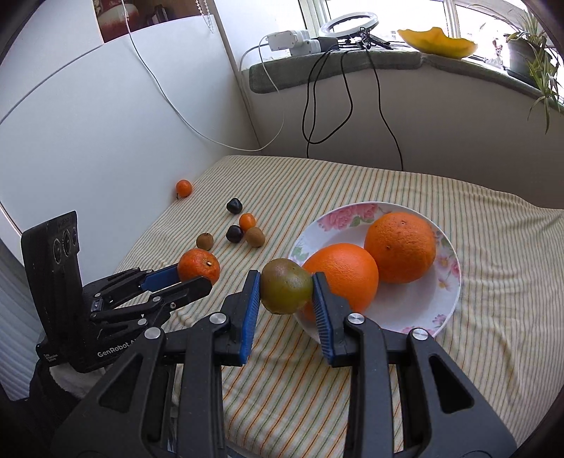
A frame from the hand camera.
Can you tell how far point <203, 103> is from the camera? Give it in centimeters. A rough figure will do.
44 centimeters
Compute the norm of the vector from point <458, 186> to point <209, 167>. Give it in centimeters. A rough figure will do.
53 centimeters
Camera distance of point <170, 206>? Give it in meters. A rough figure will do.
0.43 meters
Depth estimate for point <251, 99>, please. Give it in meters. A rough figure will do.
0.53 meters
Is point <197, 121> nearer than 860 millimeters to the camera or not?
yes
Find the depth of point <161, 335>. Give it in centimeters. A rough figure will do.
7 centimeters
